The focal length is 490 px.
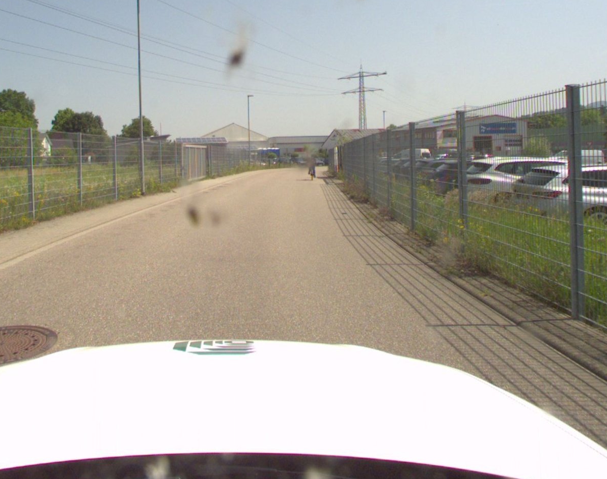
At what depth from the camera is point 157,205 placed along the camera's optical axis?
14.4 m

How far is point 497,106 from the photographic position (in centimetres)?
615

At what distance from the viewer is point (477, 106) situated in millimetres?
6718

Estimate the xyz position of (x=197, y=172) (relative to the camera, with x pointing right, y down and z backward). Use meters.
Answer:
(-6.22, -3.83, -28.23)

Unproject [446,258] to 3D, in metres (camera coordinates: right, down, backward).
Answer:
(1.81, 0.20, -7.15)

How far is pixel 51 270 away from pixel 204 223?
4.85 meters

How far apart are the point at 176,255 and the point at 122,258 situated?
0.83m

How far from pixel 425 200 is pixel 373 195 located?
19.5 feet

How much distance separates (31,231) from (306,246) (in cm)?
538

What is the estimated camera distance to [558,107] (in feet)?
16.6

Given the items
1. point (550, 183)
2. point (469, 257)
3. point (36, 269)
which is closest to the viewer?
point (36, 269)

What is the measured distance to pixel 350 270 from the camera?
6.90 metres

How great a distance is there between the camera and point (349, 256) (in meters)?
7.78

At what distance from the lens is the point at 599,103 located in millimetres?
4481

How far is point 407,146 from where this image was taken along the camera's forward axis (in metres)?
10.1

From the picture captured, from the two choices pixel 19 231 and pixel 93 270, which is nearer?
pixel 93 270

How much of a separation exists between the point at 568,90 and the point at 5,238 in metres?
8.48

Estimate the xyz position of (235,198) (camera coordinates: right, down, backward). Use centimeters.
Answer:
(-242, -140, -1719)

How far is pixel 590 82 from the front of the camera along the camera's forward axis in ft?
14.9

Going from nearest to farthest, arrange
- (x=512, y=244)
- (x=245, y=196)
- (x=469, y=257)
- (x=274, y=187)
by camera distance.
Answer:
(x=469, y=257)
(x=512, y=244)
(x=245, y=196)
(x=274, y=187)

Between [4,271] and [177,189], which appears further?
[177,189]

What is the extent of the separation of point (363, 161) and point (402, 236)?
8274mm

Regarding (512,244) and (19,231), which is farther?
(19,231)
